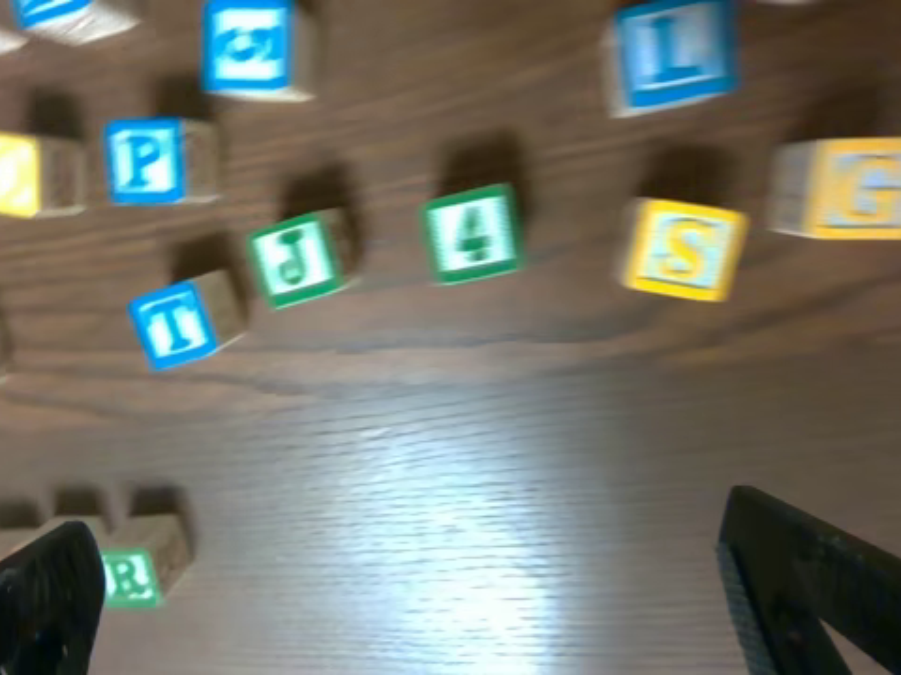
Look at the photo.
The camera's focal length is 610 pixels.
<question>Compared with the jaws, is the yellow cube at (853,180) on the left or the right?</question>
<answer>right</answer>
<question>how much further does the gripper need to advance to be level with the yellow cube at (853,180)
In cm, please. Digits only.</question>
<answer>11.6</answer>
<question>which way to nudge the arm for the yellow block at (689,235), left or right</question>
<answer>right</answer>
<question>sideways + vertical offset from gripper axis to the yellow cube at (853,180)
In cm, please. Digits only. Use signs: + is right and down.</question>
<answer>14.0, -3.7</answer>
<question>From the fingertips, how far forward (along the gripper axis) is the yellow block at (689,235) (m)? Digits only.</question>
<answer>0.121</answer>
